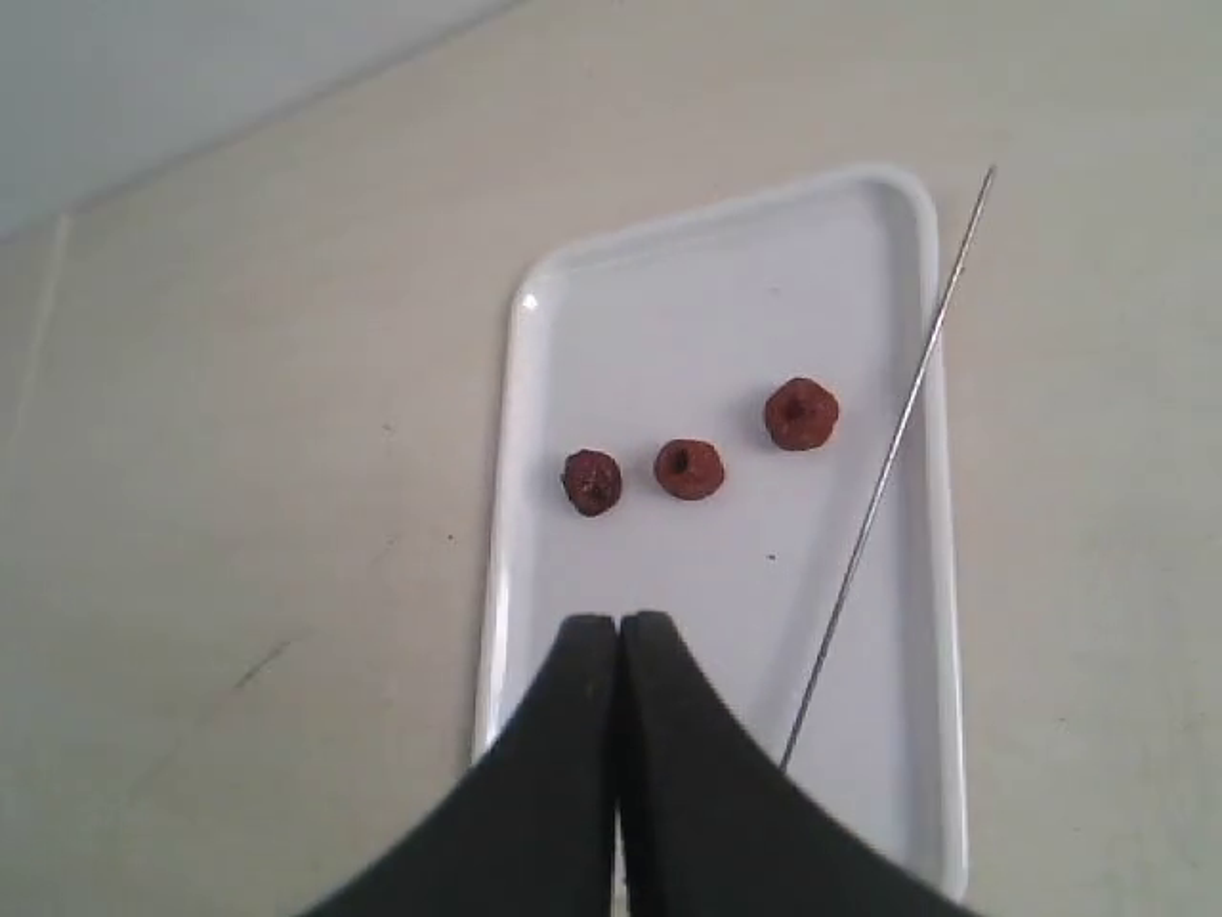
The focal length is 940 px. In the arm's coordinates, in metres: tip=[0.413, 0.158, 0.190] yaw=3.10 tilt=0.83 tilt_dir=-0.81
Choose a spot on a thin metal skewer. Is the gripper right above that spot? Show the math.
Thin metal skewer: pixel (951, 281)
Going straight down, the gripper lands at: (1036, 643)
Error right in the picture ≈ -0.021 m
Error up in the picture ≈ 0.119 m
Picture right, in the arm's axes = (cos(yaw), sin(yaw)) = (cos(3.10), sin(3.10)) = (-0.999, 0.042)
Picture up, in the arm's axes = (-sin(yaw), cos(yaw)) = (-0.042, -0.999)
Move = error right · picture right + error up · picture up = -0.021 · (-0.999, 0.042) + 0.119 · (-0.042, -0.999) = (0.016, -0.120) m
Target = tip + move = (0.413, 0.158) + (0.016, -0.120) = (0.429, 0.038) m
Length of the move = √(0.016² + (-0.120)²) = 0.121 m
Lined up (within 0.02 m)? 0.121 ≥ 0.02, so no
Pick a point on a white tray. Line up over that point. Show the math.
White tray: pixel (655, 333)
Going straight down, the gripper lands at: (1036, 643)
Error right in the picture ≈ -0.142 m
Error up in the picture ≈ 0.119 m
Picture right, in the arm's axes = (cos(yaw), sin(yaw)) = (cos(3.10), sin(3.10)) = (-0.999, 0.042)
Picture up, in the arm's axes = (-sin(yaw), cos(yaw)) = (-0.042, -0.999)
Move = error right · picture right + error up · picture up = -0.142 · (-0.999, 0.042) + 0.119 · (-0.042, -0.999) = (0.137, -0.125) m
Target = tip + move = (0.413, 0.158) + (0.137, -0.125) = (0.550, 0.033) m
Length of the move = √(0.137² + (-0.125)²) = 0.185 m
Already lined up (within 0.02 m)? 0.185 ≥ 0.02, so no
